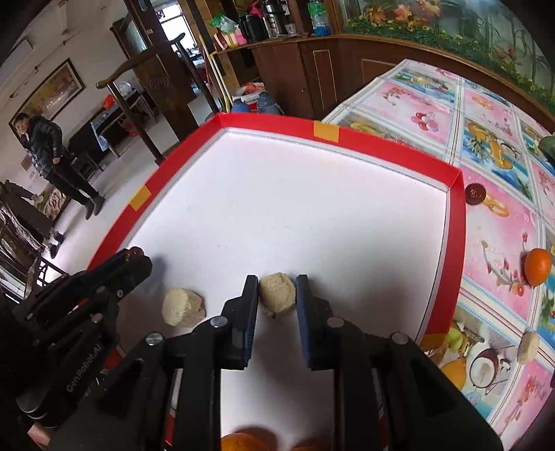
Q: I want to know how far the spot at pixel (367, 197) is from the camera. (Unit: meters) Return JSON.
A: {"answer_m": 0.153}
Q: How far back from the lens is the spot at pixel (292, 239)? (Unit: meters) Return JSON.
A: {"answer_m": 0.148}
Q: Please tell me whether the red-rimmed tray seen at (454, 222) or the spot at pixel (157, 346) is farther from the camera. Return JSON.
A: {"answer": "red-rimmed tray seen at (454, 222)"}
